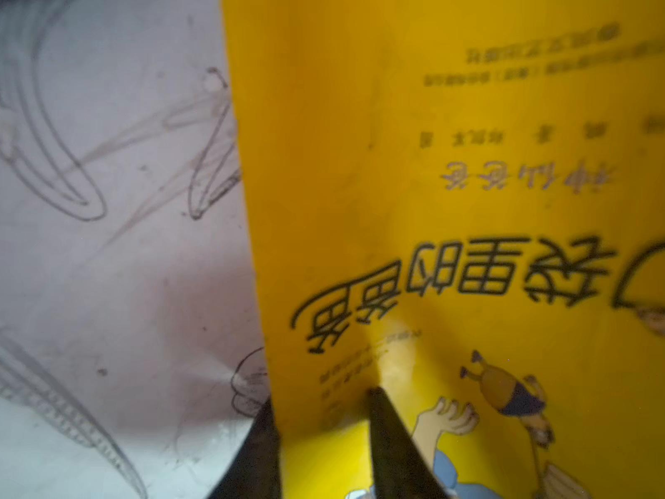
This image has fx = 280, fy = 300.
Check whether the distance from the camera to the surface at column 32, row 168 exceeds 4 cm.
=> Yes.
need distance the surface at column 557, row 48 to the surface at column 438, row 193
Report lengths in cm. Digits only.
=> 3.2
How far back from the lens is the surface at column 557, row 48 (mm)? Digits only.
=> 52
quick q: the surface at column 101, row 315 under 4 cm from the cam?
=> No.
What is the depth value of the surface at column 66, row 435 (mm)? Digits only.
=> 71
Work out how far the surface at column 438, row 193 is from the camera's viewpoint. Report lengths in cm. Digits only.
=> 6.3
